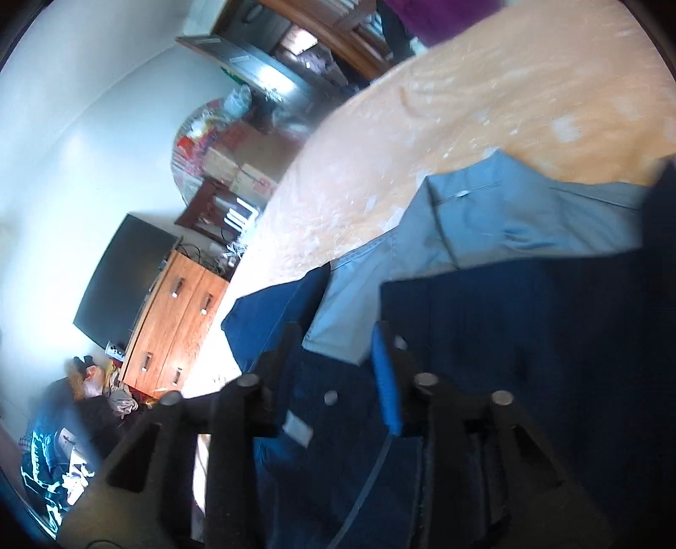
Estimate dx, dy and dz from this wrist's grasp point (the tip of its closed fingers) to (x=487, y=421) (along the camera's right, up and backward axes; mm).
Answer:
(46, -10, 70)

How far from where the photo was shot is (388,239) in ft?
1.081

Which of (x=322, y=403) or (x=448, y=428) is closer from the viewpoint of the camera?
(x=448, y=428)

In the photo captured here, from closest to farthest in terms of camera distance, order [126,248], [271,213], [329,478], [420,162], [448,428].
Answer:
1. [448,428]
2. [329,478]
3. [420,162]
4. [271,213]
5. [126,248]

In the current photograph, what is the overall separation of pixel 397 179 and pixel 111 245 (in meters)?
1.761

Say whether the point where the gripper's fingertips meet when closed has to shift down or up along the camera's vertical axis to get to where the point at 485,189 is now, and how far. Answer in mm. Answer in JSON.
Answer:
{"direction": "up", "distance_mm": 121}

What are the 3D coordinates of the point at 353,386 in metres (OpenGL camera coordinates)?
(0.020, -0.123, -0.256)

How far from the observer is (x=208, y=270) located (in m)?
1.306

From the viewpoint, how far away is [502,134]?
245 millimetres

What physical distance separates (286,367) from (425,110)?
1.745ft

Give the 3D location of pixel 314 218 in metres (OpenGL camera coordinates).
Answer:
(-0.044, 0.115, -0.566)

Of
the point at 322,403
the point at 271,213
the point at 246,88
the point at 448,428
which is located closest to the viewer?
the point at 448,428

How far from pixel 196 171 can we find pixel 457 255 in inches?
73.38

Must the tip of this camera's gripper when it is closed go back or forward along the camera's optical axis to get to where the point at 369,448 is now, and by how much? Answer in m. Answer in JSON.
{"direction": "forward", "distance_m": 0.067}

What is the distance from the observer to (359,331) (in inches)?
11.54

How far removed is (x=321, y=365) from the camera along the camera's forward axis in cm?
31.0

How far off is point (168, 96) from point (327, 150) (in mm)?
1901

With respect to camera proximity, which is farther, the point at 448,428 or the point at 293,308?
the point at 293,308

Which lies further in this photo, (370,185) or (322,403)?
(370,185)

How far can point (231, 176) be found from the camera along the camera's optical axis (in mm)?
1550

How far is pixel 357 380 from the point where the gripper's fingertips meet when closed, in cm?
15.1

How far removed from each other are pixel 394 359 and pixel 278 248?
23.37 inches

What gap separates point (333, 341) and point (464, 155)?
299mm

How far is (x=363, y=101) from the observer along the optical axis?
2.709 feet

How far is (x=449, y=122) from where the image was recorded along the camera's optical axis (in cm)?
34.9

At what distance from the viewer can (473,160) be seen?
272 millimetres

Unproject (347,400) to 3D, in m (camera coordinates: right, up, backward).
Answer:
(0.014, -0.137, -0.249)
